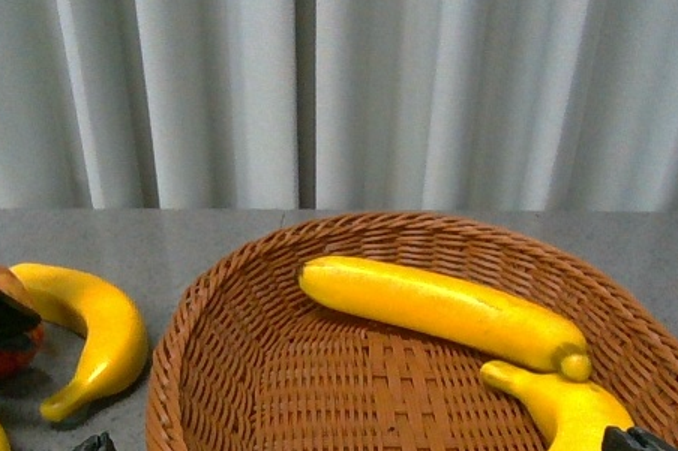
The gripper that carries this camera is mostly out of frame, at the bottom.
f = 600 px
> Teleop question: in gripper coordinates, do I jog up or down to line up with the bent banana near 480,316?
down
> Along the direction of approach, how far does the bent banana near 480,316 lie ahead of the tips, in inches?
9.2
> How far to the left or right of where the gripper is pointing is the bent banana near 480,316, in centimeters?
10.4 right
